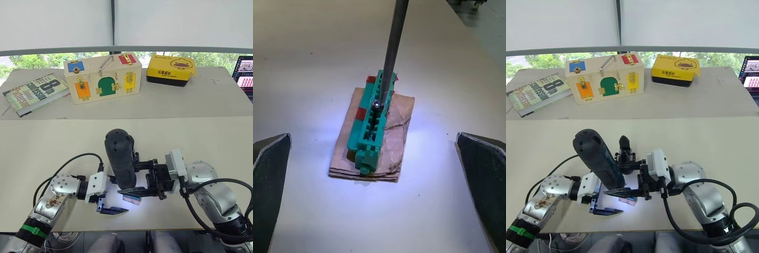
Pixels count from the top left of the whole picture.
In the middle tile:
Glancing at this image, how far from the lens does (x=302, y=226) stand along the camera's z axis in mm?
86

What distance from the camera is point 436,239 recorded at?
3.48 inches

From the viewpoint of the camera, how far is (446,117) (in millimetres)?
127

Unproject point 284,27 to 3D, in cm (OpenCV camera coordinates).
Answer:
(-6.9, -7.2, 17.3)

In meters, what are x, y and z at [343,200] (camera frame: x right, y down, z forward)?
(-0.014, 0.028, 0.094)

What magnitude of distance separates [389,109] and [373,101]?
0.78 inches

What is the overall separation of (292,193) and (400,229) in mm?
43

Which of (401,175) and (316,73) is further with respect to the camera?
(316,73)

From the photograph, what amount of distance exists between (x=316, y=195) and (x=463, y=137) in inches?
2.45

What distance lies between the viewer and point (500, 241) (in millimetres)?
76

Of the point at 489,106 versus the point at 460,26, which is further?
the point at 460,26

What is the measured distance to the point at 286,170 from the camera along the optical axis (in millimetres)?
99

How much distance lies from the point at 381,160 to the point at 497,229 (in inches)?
1.82

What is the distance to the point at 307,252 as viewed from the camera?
80 mm

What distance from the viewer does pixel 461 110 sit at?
0.433 feet

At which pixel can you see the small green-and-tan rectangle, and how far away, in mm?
[373, 130], 100 mm

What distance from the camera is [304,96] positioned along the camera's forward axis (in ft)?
0.42

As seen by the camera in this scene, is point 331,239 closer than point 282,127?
Yes
